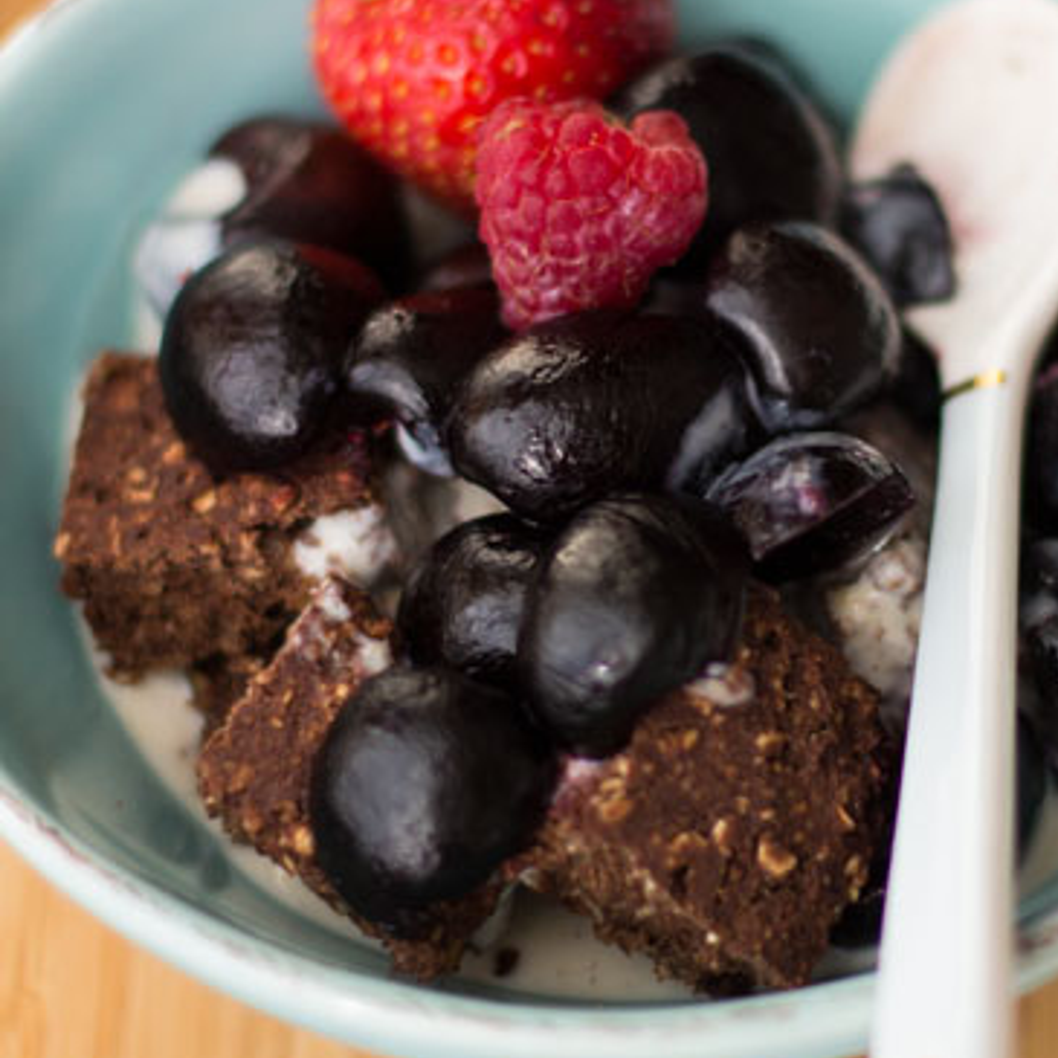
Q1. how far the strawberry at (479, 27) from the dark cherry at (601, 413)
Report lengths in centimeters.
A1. My estimate is 5.3 cm.

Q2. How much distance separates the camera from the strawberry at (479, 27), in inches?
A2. 13.1 in from the camera.

